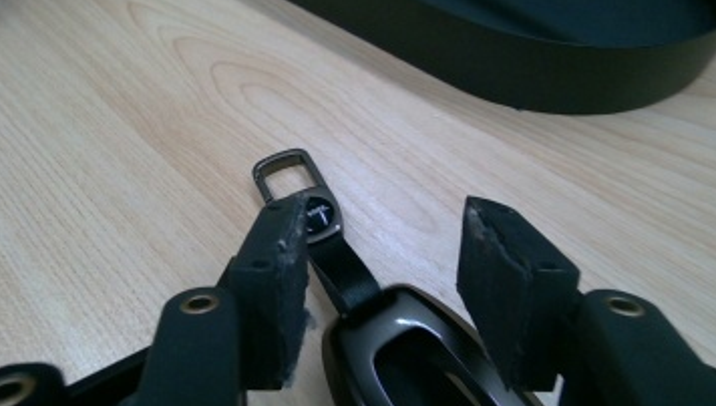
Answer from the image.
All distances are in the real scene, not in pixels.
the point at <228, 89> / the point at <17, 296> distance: 10.5 centimetres
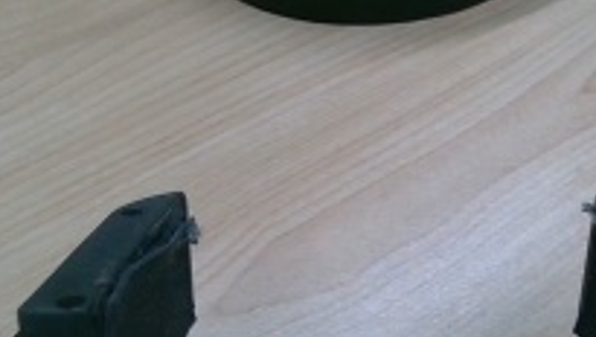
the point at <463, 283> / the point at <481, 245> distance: 1.2 centimetres
